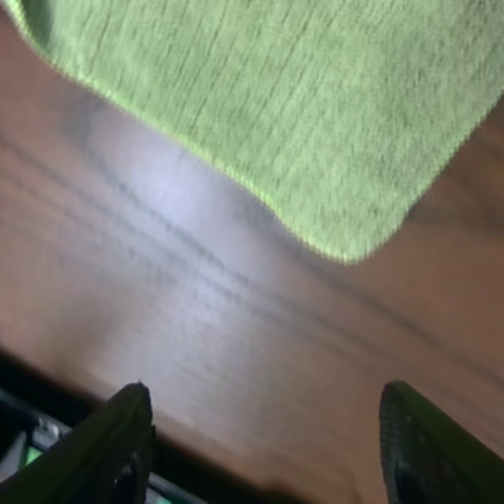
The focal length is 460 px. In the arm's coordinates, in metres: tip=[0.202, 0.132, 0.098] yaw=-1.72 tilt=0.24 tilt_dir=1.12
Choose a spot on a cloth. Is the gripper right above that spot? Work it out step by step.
Cloth: pixel (325, 95)
Spot straight below the gripper: (321, 240)
Offset right in the picture ≈ -0.002 m
Offset up in the picture ≈ 0.060 m
Picture right, in the arm's axes = (cos(yaw), sin(yaw)) = (cos(-1.72), sin(-1.72)) = (-0.149, -0.989)
Picture up, in the arm's axes = (-sin(yaw), cos(yaw)) = (0.989, -0.149)
Move = offset right * picture right + offset up * picture up = -0.002 * (-0.149, -0.989) + 0.060 * (0.989, -0.149) = (0.060, -0.007) m
Target = tip + move = (0.202, 0.132) + (0.060, -0.007) = (0.262, 0.125) m
Length of the move = sqrt(0.060^2 + (-0.007)^2) = 0.060 m
Lined up (within 0.02 m)? 0.060 >= 0.02, so no
